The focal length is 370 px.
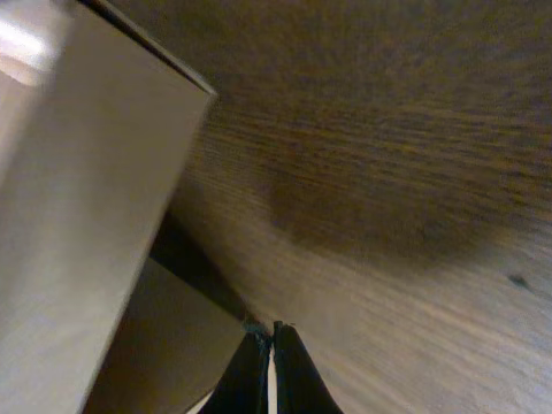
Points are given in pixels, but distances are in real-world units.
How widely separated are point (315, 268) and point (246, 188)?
0.117ft

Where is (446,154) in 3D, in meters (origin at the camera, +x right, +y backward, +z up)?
(0.034, -0.074, 0.010)

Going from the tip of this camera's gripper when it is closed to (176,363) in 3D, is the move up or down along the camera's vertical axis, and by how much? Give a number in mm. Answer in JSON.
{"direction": "down", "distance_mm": 27}

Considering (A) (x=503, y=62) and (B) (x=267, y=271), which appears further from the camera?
(B) (x=267, y=271)

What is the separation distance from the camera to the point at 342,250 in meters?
0.11

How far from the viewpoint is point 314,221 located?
0.11 meters

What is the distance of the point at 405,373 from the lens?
10.9 centimetres

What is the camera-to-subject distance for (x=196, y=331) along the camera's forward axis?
6.41 inches

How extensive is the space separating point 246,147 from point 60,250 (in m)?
0.06

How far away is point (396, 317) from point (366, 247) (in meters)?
0.02

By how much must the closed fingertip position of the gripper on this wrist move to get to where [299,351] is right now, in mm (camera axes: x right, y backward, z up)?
(6, 18, 5)

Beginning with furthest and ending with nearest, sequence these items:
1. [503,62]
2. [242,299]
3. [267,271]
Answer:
[242,299]
[267,271]
[503,62]

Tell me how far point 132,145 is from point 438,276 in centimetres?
7.5

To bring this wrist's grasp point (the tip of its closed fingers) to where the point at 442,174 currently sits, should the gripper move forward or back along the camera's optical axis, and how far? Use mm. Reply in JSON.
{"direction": "back", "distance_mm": 18}

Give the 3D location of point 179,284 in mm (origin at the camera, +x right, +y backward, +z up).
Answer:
(-51, -198, -41)

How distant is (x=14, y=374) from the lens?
0.237 feet

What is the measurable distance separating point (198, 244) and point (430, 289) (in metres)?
0.11

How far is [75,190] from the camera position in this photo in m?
0.07

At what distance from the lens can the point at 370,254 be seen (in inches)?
3.93

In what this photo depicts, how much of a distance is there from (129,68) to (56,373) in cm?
6.7

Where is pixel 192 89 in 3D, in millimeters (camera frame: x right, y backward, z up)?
(-20, -88, 28)

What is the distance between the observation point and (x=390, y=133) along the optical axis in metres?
0.08

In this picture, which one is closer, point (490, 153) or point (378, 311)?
point (490, 153)

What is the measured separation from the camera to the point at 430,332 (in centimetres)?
9.6

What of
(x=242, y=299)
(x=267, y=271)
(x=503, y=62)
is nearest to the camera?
(x=503, y=62)

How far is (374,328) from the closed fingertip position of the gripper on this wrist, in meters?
0.03

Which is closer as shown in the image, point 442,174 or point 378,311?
point 442,174
